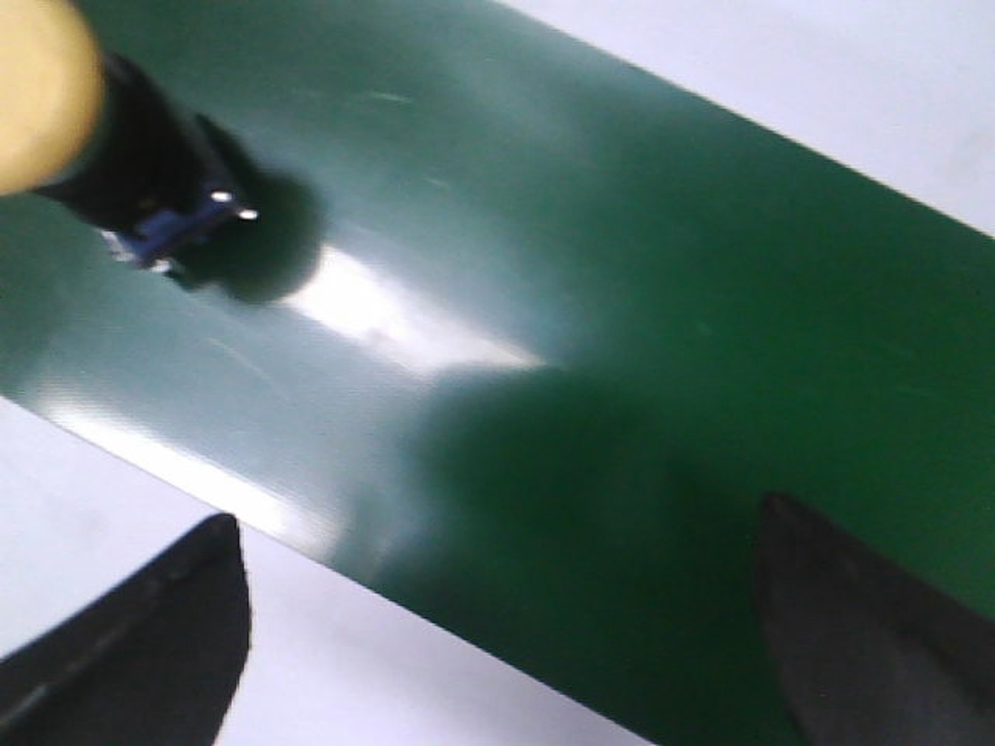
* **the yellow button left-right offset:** Left by 67 millimeters
